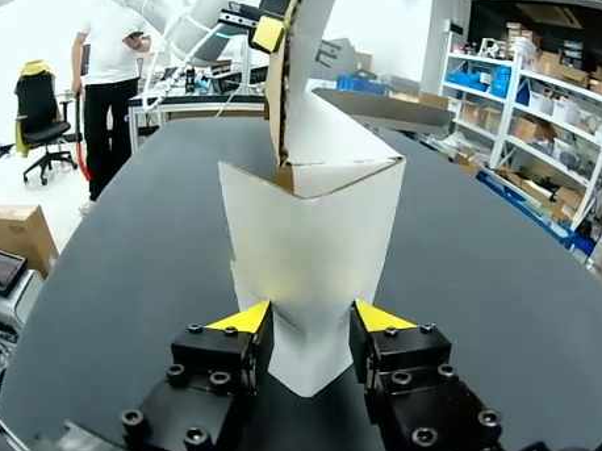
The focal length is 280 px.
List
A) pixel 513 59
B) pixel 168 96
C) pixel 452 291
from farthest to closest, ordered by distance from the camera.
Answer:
pixel 513 59 → pixel 168 96 → pixel 452 291

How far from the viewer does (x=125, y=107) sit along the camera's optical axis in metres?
1.46

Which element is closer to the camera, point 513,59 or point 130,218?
point 130,218

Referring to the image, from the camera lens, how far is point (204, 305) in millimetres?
194

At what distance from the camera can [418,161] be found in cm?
57.5

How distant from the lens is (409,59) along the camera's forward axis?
10.014 ft

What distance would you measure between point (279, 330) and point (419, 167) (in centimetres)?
51.8

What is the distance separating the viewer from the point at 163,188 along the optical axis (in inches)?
13.27

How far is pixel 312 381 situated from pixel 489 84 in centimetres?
335.7

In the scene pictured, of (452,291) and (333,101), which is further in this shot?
(333,101)

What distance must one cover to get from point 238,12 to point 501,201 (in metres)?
0.55

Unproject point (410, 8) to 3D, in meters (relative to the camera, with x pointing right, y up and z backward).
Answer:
(1.445, 2.884, -2.638)

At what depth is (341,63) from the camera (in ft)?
9.00

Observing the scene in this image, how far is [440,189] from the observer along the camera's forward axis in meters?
0.44

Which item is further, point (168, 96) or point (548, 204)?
point (548, 204)

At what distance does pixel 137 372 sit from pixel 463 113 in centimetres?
364.3

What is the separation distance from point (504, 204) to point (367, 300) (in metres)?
0.48

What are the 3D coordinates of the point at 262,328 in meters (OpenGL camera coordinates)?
(-0.014, -0.037, -0.094)

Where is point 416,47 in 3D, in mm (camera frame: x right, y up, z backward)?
(1519, 2349, -2900)

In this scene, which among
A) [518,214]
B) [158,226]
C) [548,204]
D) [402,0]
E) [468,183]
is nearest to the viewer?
[158,226]

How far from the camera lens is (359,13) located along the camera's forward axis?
8.669ft

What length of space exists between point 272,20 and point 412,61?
3.81 m

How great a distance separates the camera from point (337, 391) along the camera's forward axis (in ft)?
0.48
